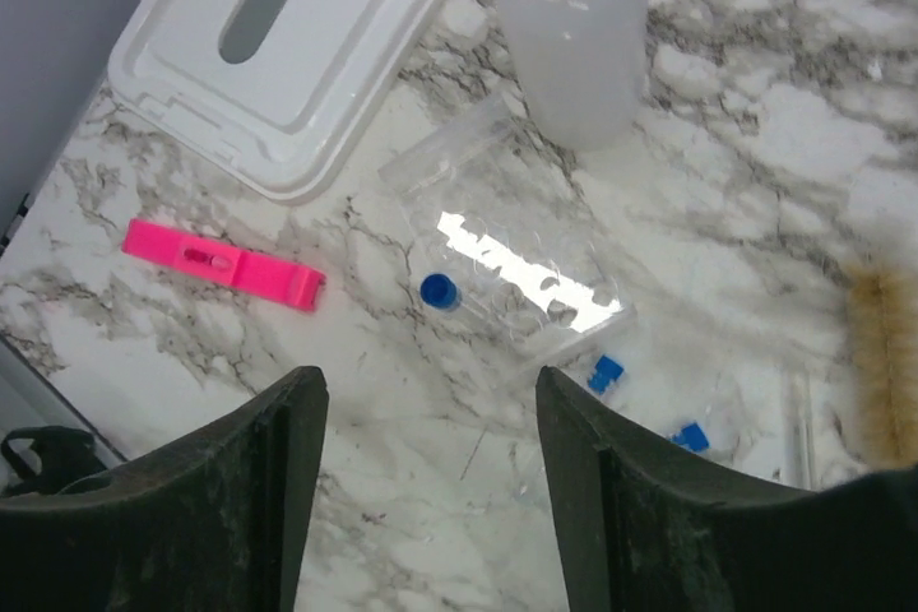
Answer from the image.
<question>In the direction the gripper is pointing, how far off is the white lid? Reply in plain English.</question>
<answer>Close to 0.234 metres.</answer>
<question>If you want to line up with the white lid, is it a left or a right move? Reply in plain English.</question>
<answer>My answer: left.</answer>
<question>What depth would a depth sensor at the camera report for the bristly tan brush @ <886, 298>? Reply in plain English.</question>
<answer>It's about 0.226 metres away.</answer>
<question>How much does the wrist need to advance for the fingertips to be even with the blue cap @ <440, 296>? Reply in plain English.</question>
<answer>0.062 metres in the pointing direction.</answer>
